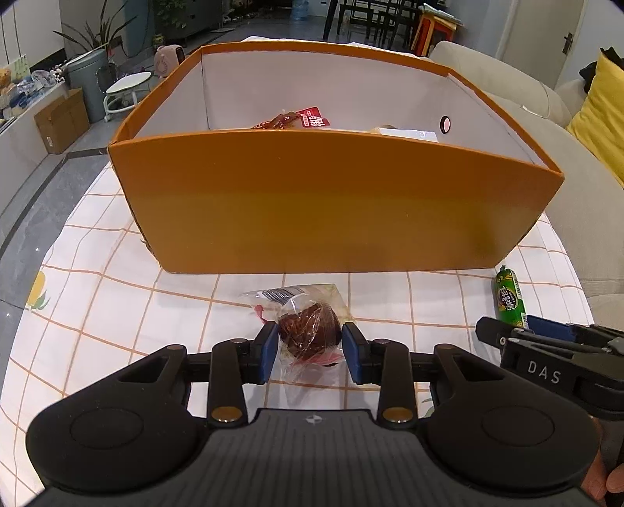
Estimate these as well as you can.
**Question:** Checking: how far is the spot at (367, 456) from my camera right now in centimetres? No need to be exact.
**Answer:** 5

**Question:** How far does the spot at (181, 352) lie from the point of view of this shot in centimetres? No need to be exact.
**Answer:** 9

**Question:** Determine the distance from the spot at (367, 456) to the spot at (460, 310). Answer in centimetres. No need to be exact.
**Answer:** 19

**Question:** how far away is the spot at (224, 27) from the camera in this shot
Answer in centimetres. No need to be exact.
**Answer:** 276

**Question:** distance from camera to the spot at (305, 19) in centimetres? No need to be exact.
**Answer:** 335

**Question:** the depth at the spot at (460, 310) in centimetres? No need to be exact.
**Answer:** 21

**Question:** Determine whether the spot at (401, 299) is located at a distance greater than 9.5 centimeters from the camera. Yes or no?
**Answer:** Yes.

